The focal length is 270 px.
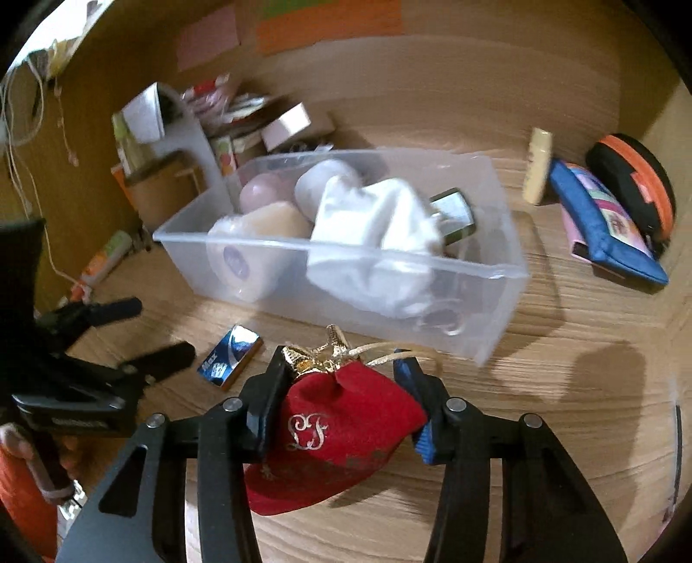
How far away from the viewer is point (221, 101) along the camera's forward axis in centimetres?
26.1

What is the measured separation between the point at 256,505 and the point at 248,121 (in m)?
0.355

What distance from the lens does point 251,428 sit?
0.228ft

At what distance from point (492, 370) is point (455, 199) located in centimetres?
12.5

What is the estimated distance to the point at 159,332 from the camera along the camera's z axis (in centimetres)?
20.3

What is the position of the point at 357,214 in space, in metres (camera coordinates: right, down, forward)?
(0.010, -0.045, 0.160)

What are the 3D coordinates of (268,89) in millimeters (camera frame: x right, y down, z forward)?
(-109, -298, 309)

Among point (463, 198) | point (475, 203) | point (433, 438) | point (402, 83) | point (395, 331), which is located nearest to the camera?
point (433, 438)

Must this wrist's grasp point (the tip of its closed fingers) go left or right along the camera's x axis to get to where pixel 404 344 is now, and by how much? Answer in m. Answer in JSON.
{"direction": "right", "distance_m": 0.039}

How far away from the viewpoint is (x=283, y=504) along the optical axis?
66 mm

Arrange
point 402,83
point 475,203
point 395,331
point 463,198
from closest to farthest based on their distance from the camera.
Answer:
1. point 395,331
2. point 463,198
3. point 475,203
4. point 402,83

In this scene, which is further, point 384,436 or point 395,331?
point 395,331

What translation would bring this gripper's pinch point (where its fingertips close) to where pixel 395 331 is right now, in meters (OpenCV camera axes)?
(0.032, -0.010, 0.031)

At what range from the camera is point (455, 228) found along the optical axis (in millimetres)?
186

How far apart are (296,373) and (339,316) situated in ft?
0.238

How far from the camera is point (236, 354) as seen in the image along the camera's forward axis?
16.9cm

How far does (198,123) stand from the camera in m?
0.245

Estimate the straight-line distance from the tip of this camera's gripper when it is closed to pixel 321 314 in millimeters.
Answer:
52

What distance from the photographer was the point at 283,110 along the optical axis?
331mm

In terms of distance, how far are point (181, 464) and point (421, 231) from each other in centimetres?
15.0

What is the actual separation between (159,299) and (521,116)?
48.4 cm

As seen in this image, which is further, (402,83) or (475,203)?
(402,83)

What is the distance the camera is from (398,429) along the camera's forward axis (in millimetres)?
71

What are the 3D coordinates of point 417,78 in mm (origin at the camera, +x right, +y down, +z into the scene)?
(95, -264, 251)

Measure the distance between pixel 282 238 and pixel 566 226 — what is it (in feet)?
1.011

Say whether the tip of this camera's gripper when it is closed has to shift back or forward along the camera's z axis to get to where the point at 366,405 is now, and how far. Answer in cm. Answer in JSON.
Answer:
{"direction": "back", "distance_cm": 5.1}
